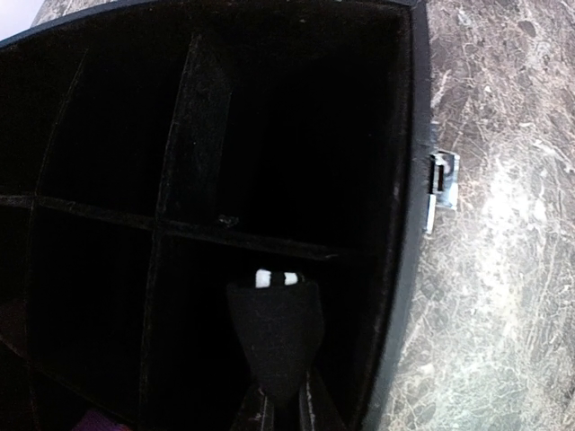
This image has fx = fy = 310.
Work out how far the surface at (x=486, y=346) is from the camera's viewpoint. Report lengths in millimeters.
133
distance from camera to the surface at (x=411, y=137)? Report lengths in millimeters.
74
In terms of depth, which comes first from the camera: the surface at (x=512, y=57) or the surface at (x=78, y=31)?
surface at (x=78, y=31)
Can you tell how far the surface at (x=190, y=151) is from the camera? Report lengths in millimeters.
118
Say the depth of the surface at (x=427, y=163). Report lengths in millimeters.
73
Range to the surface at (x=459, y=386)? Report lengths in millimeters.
133
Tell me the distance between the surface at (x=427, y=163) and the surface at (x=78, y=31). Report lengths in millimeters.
159
